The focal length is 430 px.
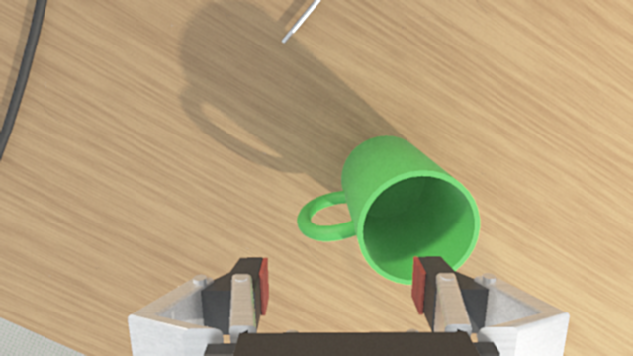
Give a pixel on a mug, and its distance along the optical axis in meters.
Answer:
[399,209], 0.352 meters

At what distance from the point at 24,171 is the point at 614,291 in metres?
0.512

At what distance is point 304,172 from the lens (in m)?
0.345

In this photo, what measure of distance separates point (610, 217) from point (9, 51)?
0.495 meters

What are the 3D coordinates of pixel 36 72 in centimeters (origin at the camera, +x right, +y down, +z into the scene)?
(-20.8, -7.8, 31.8)

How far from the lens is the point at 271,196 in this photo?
0.350 meters

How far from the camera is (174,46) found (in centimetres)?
31.6

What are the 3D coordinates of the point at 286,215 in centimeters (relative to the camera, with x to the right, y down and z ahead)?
(-2.5, 3.1, 35.5)

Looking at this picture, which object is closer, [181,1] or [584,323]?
[181,1]

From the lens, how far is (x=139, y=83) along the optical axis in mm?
322

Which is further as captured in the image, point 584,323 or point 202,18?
point 584,323

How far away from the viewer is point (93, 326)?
0.378 m

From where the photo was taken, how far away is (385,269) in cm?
25.7

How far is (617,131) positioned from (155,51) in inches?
14.42

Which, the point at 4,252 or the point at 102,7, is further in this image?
the point at 4,252

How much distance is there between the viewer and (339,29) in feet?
1.037

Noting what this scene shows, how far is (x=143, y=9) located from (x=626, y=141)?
1.275 feet

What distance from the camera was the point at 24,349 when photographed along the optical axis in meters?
1.170
